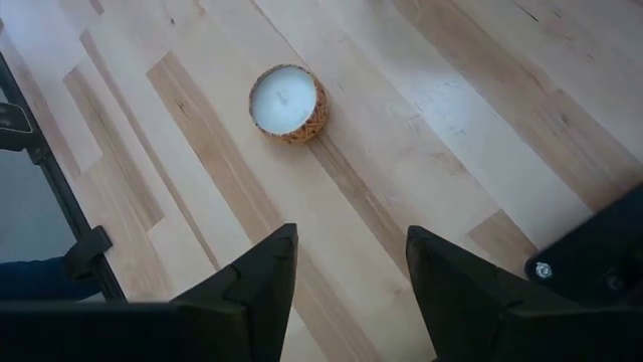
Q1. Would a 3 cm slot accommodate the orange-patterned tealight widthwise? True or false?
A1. False.

